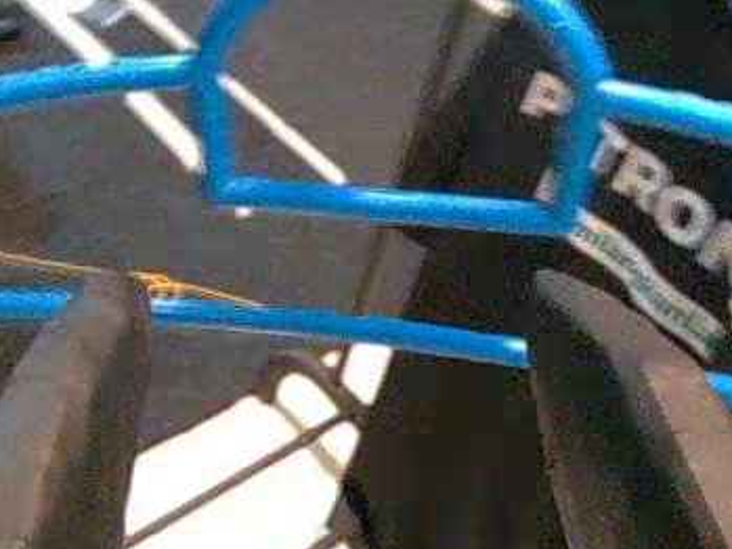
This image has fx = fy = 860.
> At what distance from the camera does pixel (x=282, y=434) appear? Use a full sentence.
Along the camera's viewing axis, pixel (x=282, y=434) is 106.5 cm out.
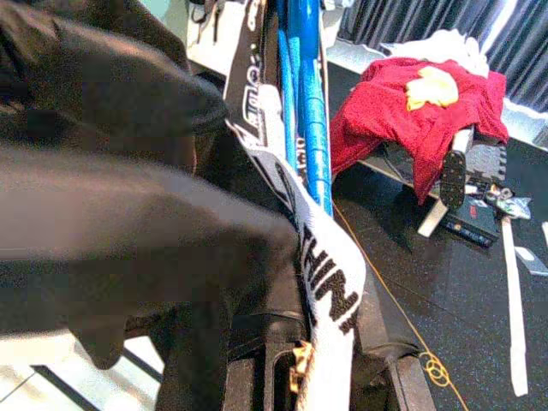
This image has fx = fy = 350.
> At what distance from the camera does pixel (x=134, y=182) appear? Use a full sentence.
Along the camera's viewing axis, pixel (x=134, y=182) is 6.7 cm out.
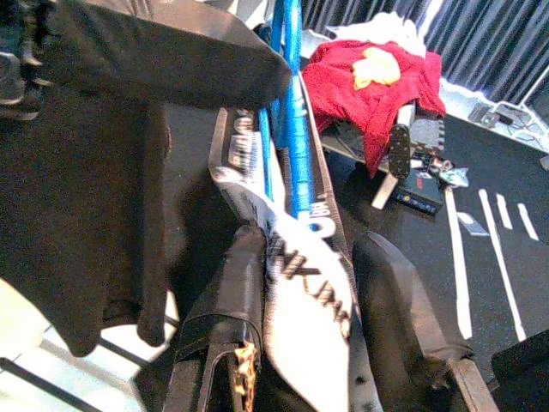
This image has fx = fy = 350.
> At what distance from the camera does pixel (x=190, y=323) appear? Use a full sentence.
Along the camera's viewing axis, pixel (x=190, y=323) is 6.9 cm out.
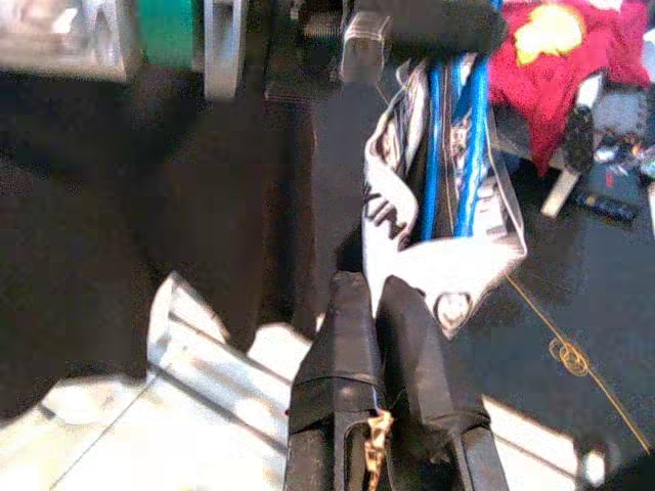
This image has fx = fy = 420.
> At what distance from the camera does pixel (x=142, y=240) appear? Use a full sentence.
Along the camera's viewing axis, pixel (x=142, y=240) is 43.8 cm out.
